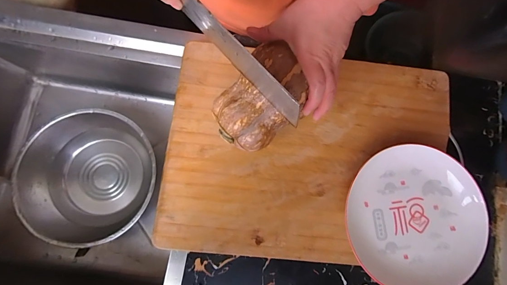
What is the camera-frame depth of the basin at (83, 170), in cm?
59.2
